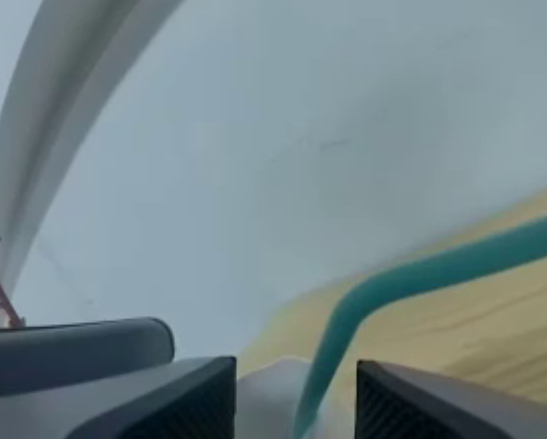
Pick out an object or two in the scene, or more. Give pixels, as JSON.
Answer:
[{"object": "teal straw", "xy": [453, 263]}]

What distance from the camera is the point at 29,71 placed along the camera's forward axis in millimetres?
540

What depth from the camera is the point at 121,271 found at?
781 mm

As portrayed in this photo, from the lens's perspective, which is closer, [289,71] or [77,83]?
[289,71]

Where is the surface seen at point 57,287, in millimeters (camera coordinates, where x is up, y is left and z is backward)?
(-266, 848, -1045)

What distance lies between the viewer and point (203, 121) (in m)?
0.523

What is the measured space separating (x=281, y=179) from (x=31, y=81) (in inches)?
25.13

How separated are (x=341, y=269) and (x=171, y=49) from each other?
0.502 m

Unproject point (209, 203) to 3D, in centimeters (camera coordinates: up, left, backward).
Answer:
(3.0, 12.2, -57.0)

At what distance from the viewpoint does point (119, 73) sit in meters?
0.579

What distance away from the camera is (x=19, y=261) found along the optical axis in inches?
46.81

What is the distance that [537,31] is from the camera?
261 millimetres

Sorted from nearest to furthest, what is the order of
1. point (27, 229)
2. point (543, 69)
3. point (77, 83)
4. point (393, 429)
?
point (393, 429) → point (543, 69) → point (77, 83) → point (27, 229)

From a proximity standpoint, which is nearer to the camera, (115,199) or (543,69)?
(543,69)

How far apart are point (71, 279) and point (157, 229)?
0.572m

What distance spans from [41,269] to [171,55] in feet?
3.511

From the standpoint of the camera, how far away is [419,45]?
33.7 cm

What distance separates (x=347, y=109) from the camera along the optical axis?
408mm
